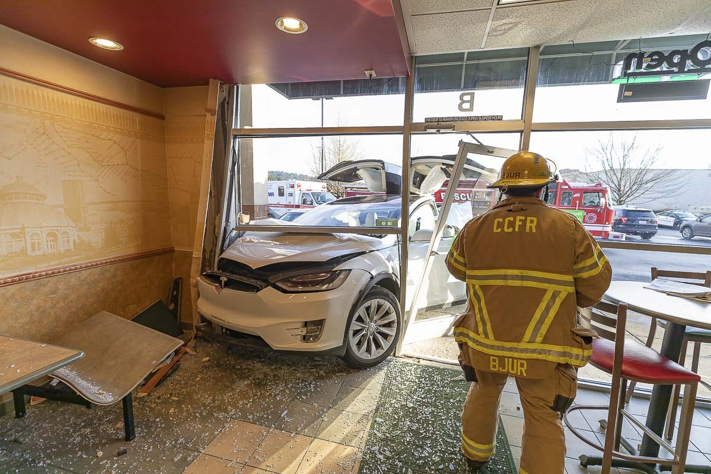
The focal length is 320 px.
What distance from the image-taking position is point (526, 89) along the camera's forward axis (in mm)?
2740

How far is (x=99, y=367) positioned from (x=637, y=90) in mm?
4717

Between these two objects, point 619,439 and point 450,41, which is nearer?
point 619,439

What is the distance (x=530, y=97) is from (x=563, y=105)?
0.93 feet

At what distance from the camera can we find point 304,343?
99.0 inches

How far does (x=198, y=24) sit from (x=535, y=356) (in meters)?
2.85

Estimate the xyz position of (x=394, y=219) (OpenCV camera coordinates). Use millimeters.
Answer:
(394, -175, 3152)

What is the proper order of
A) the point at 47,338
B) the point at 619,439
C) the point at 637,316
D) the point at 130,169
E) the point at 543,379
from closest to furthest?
1. the point at 543,379
2. the point at 619,439
3. the point at 47,338
4. the point at 130,169
5. the point at 637,316

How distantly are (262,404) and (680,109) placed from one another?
13.1ft

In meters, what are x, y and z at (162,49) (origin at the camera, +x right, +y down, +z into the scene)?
(-1.55, -1.50, 2.53)

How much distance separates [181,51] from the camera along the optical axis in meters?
2.55

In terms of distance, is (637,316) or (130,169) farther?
(637,316)

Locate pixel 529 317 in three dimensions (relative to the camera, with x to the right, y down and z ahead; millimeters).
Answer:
(884, 407, 1597)

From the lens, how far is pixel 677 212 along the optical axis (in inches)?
102

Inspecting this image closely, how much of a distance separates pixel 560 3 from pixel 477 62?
860 millimetres

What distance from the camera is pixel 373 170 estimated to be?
10.6 ft

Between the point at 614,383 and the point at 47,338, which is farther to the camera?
the point at 47,338

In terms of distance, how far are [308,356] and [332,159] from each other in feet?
6.42

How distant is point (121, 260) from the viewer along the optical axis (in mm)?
3123

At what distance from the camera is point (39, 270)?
247 cm

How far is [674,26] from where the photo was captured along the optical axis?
2.37m

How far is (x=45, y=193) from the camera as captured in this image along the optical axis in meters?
2.50

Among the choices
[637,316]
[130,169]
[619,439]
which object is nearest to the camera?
[619,439]
